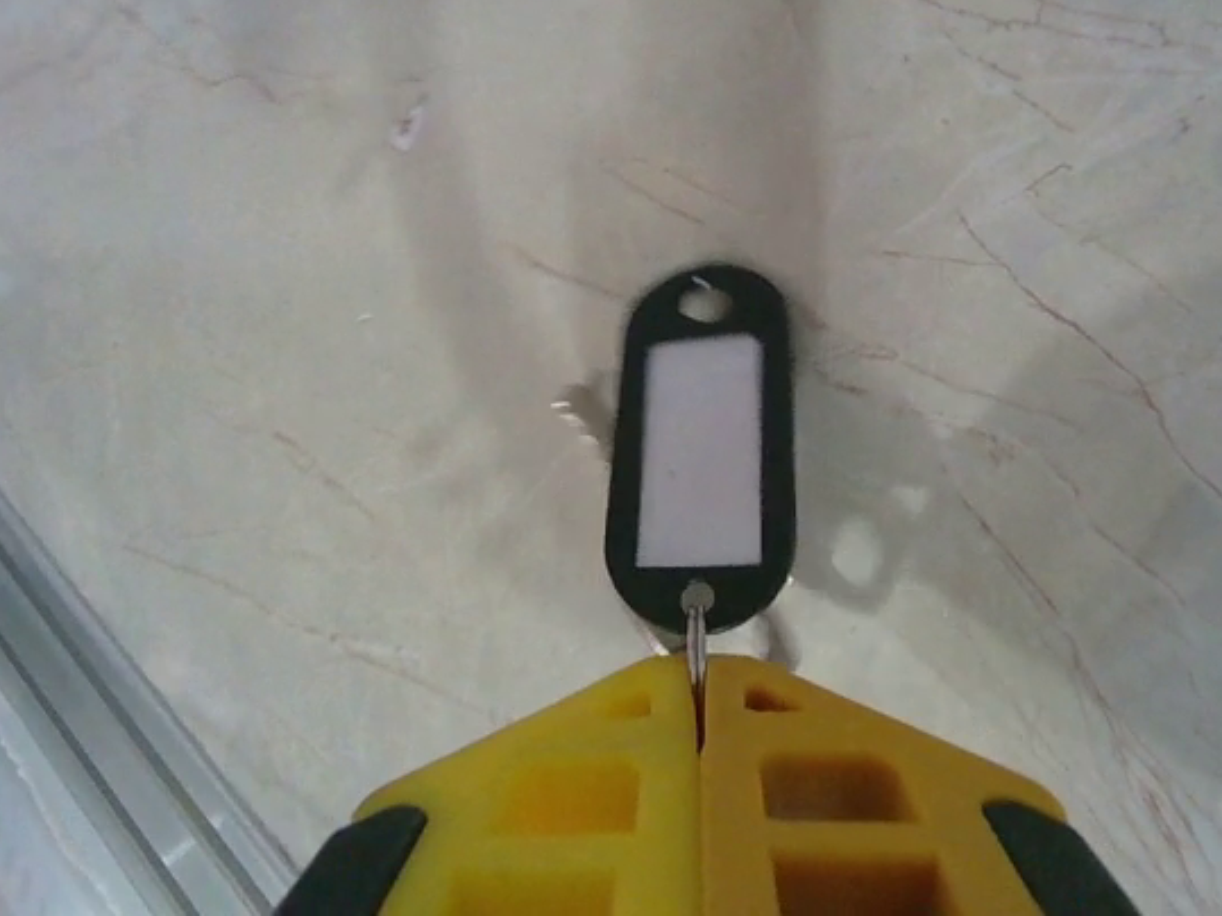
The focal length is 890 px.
[INFO] camera-to-white label distance: 11 cm
